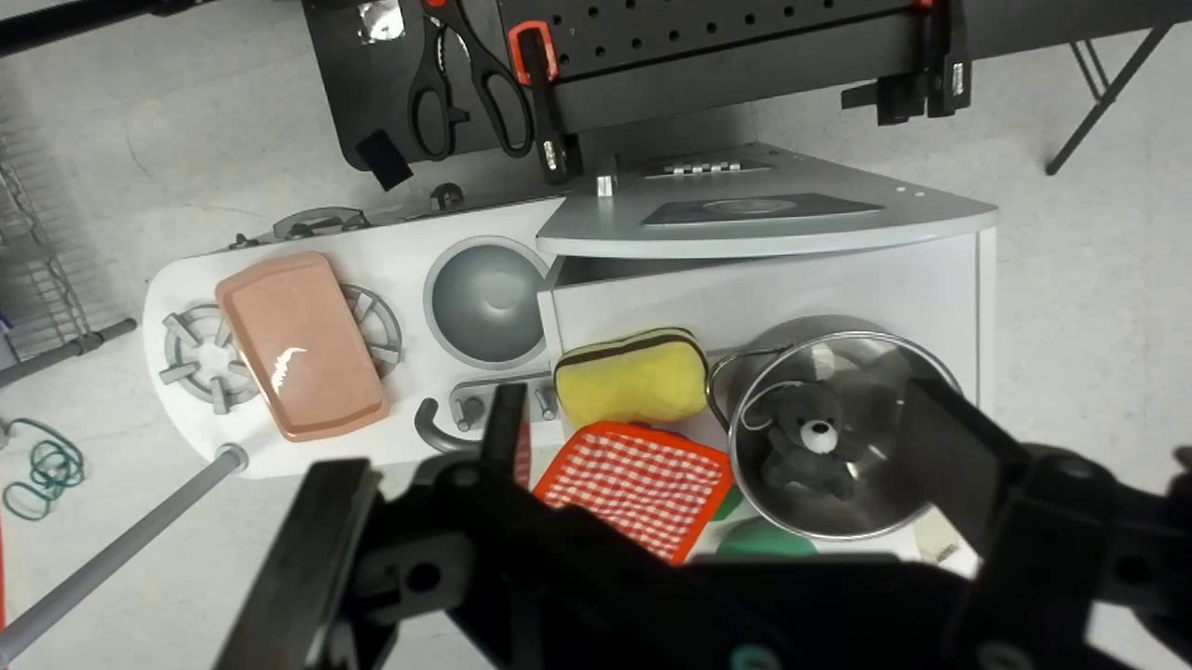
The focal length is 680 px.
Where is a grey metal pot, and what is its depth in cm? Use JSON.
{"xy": [875, 356], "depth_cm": 39.0}
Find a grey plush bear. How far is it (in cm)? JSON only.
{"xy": [808, 459], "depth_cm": 38.6}
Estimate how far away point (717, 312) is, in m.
0.401
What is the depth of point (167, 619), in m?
1.637
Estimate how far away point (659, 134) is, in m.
1.181
